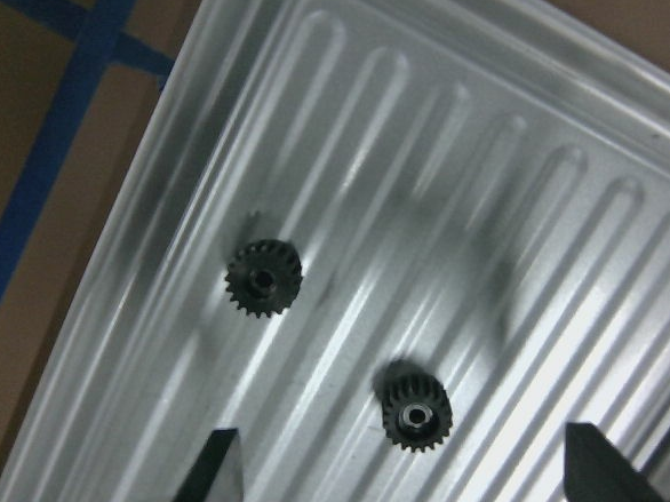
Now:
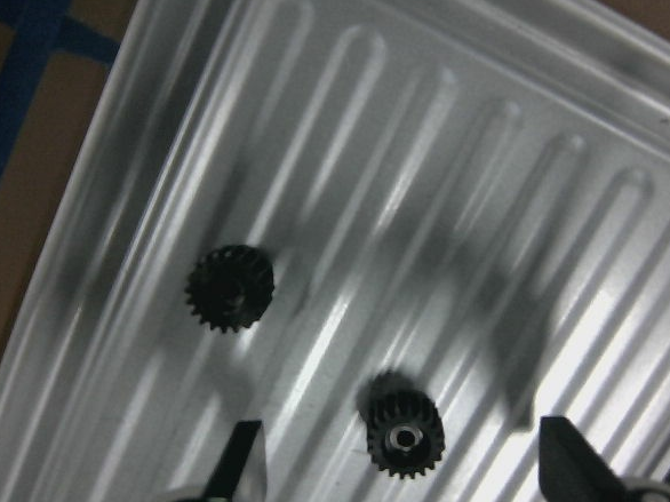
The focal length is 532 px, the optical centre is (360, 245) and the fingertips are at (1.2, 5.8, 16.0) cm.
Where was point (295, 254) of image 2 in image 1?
[322, 249]
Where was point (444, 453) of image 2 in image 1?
[451, 429]
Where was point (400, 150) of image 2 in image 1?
[419, 158]
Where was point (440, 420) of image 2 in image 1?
[448, 400]
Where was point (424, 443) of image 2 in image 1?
[434, 420]
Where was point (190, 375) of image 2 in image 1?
[224, 356]
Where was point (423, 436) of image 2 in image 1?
[433, 414]
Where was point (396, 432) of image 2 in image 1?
[408, 410]
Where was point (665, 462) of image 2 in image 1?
[651, 443]
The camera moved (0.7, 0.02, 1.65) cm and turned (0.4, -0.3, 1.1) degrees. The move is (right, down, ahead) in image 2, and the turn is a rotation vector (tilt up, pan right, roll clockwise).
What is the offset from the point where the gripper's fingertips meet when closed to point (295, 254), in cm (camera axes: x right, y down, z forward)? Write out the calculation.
Same point in image 1: (322, 249)
Lens distortion: small
Without the rotation = (322, 249) rotated by (-0.4, 0.3, -1.1) degrees = (325, 253)
Parallax in x = 325 - 295 = 30 px
Pixels from centre = 325 - 360 = -35 px
Depth = (focal length × move right - pixels from centre × move ahead) / parallax = (532 × 0.7 - (-35) × 1.65) / 30 = (372.4 - (-57.75)) / 30 = 430.15 / 30 = 14.3 cm
Right of the camera = (x - centre x) × depth / focal length = (295 - 360) × 14.3 / 532 = -1.7 cm
Down from the camera = (y - centre y) × depth / focal length = (254 - 245) × 14.3 / 532 = 0.2 cm
Offset = (right, down, depth) - fingertips = (-1.7, 0.2, 14.3) - (1.2, 5.8, 16.0) = (-2.9, -5.6, -1.7) cm
Between the fingers? no
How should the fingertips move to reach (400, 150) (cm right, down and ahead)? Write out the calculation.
Same point in image 1: (419, 158)
Lens distortion: small
Without the rotation = (419, 158) rotated by (-0.4, 0.3, -1.1) degrees = (420, 161)
Parallax in x = 420 - 400 = 20 px
Pixels from centre = 420 - 360 = 60 px
Depth = (focal length × move right - pixels from centre × move ahead) / parallax = (532 × 0.7 - 60 × 1.65) / 20 = (372.4 - 99) / 20 = 273.4 / 20 = 13.7 cm
Right of the camera = (x - centre x) × depth / focal length = (400 - 360) × 13.7 / 532 = 1.0 cm
Down from the camera = (y - centre y) × depth / focal length = (150 - 245) × 13.7 / 532 = -2.4 cm
Offset = (right, down, depth) - fingertips = (1.0, -2.4, 13.7) - (1.2, 5.8, 16.0) = (-0.2, -8.2, -2.3) cm
Between the fingers? no
